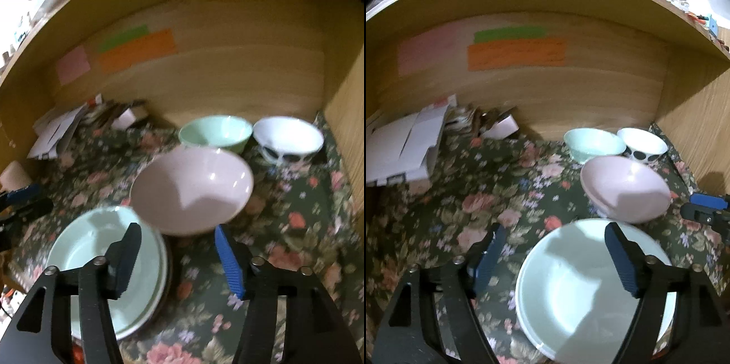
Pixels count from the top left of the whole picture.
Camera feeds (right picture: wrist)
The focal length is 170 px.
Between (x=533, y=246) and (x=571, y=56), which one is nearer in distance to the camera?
(x=533, y=246)

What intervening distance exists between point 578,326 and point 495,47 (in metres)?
0.475

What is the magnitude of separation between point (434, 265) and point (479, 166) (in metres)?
0.189

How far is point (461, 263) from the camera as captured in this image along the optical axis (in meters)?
0.069

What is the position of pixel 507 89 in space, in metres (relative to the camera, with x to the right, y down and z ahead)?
(-0.091, -0.203, 0.331)

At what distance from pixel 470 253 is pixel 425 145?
0.634 ft

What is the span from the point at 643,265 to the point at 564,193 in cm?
24.4

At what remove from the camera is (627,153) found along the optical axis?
15.56 inches

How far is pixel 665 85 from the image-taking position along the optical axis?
1.202ft

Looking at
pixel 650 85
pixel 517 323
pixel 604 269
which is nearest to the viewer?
pixel 517 323

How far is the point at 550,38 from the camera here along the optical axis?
0.268 m

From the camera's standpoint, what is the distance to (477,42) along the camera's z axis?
24.0 cm

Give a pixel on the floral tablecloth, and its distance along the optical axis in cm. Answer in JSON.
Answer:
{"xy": [470, 196], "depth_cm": 29.5}

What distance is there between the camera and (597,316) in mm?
150

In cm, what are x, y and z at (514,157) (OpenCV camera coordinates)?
(-6.6, -4.8, 33.7)

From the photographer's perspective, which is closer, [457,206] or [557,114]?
[457,206]

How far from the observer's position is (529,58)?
0.961ft

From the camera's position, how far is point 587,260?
21.1 cm
